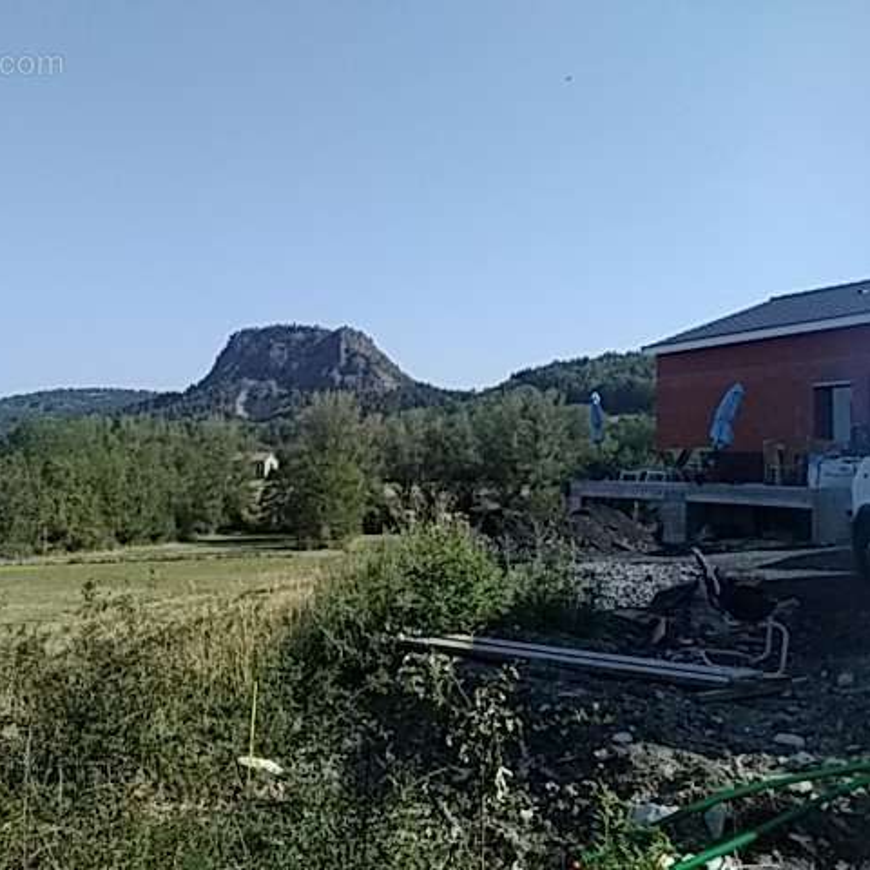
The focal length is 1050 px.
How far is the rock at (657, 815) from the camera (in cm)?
412.9
